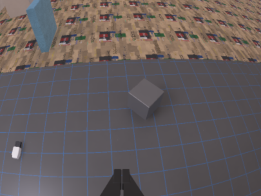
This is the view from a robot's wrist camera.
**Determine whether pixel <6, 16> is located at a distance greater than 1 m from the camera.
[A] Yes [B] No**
A

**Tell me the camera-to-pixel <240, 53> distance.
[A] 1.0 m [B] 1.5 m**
B

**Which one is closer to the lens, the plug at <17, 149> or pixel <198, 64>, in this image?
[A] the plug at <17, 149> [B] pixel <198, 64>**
A

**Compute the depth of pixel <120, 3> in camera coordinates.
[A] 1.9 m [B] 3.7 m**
A

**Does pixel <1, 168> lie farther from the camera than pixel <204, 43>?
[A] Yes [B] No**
B

